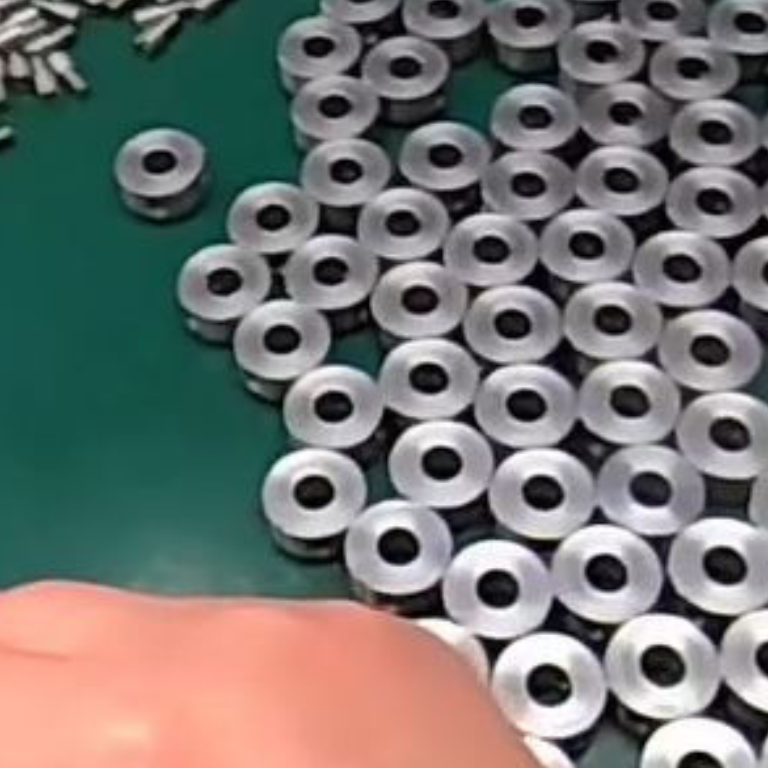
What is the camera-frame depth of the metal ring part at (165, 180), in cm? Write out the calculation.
Opposite edges: (112, 171), (206, 171)
True size across the line of sight: about 2.1 cm
Apparent size = 206 - 112 = 94 px
Focal length: about 1600 px
Distance from the camera = focal length * true size / apparent size = 1600 * 2.1 / 94 = 35.7 cm
